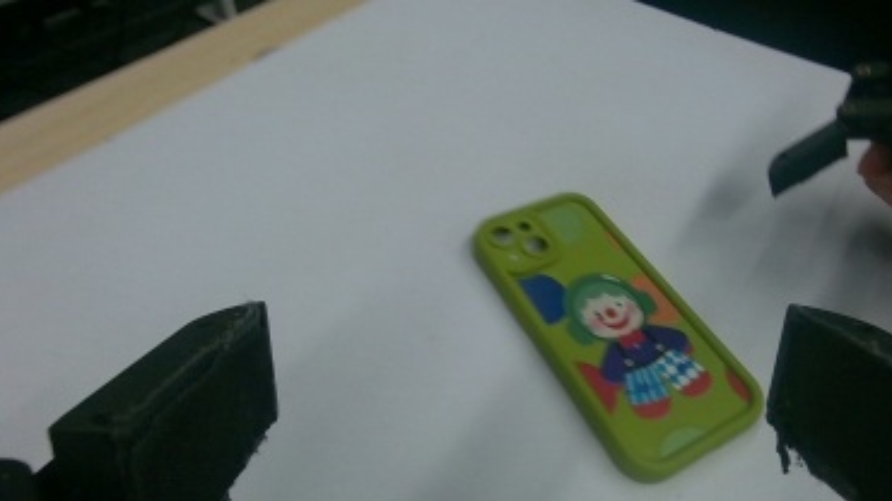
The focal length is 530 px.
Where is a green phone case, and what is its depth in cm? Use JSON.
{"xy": [664, 391], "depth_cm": 22.7}
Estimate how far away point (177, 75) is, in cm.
39.4
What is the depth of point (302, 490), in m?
0.203
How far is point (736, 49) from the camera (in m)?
0.427
